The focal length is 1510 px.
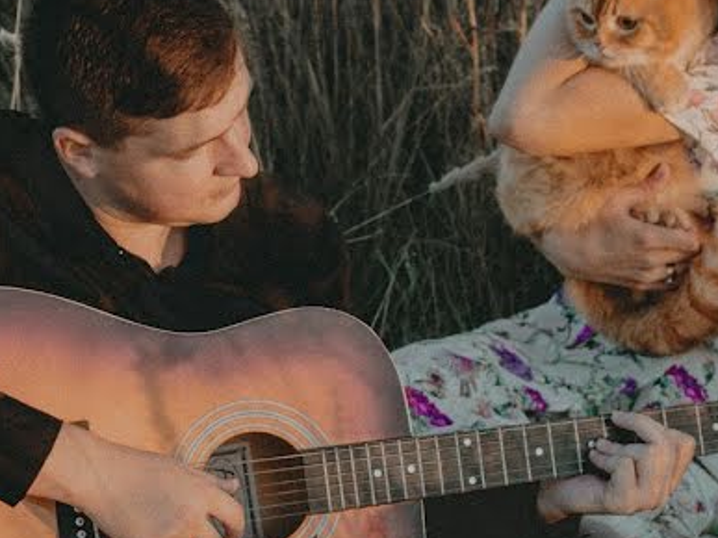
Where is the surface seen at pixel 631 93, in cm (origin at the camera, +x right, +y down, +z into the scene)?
(43, -28, 240)

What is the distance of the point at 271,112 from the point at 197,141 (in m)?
1.21

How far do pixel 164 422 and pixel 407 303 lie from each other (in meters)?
1.05

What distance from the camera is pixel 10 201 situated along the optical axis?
6.99 feet

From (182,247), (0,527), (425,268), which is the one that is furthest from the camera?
(425,268)

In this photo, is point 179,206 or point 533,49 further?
point 533,49

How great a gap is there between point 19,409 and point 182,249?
0.48 metres

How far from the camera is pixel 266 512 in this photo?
2.11m

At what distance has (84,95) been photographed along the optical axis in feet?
6.81

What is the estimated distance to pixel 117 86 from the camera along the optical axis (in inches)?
81.0

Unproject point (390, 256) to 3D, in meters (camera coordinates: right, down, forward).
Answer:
(0.07, -0.03, 3.22)

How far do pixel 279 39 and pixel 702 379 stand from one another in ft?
4.75

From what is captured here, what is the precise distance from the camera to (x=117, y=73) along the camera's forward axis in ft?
6.74

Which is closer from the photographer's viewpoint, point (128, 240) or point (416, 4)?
point (128, 240)

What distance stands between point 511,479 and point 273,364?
14.8 inches

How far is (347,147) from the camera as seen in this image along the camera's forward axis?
10.9 feet

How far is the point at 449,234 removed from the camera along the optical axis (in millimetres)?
3170

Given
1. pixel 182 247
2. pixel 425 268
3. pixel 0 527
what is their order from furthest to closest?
pixel 425 268
pixel 182 247
pixel 0 527

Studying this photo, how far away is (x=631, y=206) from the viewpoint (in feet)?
8.08

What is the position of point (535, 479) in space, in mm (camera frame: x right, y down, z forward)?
(249, 297, 2118)

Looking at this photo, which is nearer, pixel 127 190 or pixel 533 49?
pixel 127 190

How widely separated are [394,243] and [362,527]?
118 cm

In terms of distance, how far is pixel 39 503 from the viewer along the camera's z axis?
6.46ft
